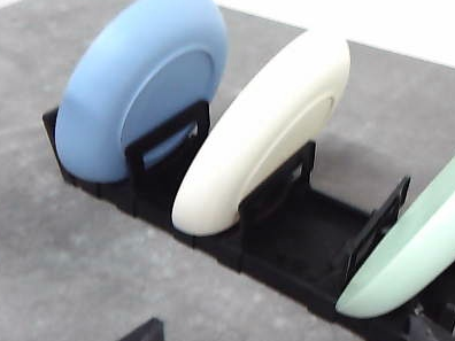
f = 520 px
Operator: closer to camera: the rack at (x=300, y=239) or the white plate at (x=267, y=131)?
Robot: The white plate.
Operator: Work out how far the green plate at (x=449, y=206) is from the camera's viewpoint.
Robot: 26.5 centimeters.
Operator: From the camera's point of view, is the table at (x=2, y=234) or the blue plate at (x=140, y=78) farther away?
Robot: The table.
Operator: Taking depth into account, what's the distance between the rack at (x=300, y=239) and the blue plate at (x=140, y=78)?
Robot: 19.0 centimeters.
